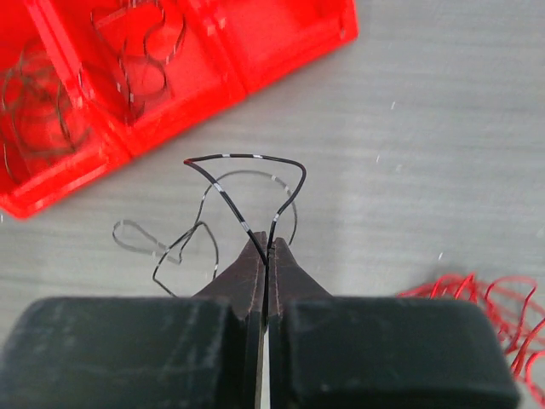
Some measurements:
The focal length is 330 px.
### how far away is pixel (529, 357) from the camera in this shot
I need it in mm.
roughly 286 mm

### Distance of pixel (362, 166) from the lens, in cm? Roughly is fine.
roughly 32 cm

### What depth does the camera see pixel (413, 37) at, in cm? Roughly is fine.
roughly 34 cm

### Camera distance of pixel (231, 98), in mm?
roughly 306 mm

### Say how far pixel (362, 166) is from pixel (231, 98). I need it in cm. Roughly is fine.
roughly 14 cm

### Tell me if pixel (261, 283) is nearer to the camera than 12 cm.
yep

